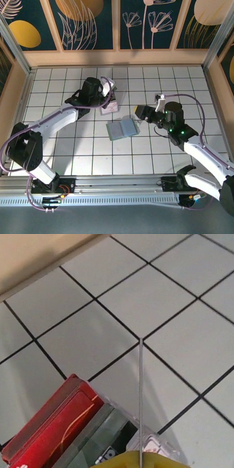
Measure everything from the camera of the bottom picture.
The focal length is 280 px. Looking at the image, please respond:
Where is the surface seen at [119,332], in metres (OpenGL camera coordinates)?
(0.004, 0.024, -0.354)

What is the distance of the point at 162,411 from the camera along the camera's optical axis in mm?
287

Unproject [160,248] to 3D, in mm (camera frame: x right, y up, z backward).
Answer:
(67, 157, -428)

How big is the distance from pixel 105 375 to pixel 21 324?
0.150 m

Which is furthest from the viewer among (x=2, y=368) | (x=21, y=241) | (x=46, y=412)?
(x=21, y=241)

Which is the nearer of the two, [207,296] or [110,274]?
[207,296]

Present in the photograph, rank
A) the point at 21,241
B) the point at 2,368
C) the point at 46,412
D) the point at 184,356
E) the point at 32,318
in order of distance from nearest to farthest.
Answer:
the point at 46,412 → the point at 184,356 → the point at 2,368 → the point at 32,318 → the point at 21,241

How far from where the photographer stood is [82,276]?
1.385 ft

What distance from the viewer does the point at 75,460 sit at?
0.710 ft

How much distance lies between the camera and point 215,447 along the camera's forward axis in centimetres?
25.8

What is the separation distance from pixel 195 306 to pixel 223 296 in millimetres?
42

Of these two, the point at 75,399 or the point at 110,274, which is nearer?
the point at 75,399

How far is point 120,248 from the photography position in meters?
0.444

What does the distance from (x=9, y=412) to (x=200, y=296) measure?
0.278 meters

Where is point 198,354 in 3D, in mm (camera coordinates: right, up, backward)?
(96, -4, -318)

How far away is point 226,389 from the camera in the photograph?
289 millimetres

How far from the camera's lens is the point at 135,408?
0.967ft

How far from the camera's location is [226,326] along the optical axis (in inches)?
13.06

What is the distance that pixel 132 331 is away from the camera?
0.351 metres

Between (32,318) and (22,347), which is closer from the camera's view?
(22,347)

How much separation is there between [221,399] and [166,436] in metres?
0.072

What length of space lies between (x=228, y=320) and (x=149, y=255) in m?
0.166

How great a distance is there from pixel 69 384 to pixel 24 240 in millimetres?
289
